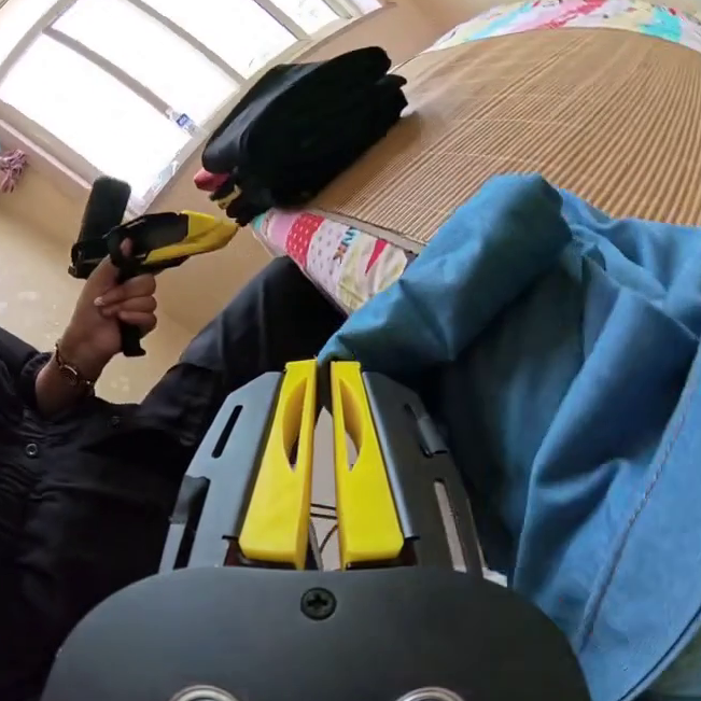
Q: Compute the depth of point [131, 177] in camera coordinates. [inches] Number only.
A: 53.1
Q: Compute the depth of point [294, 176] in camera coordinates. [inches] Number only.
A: 22.0
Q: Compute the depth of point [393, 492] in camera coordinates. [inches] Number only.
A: 2.7
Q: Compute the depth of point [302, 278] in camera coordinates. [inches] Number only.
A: 20.9
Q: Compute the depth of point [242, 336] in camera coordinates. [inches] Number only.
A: 18.4
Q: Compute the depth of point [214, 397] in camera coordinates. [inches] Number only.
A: 16.0
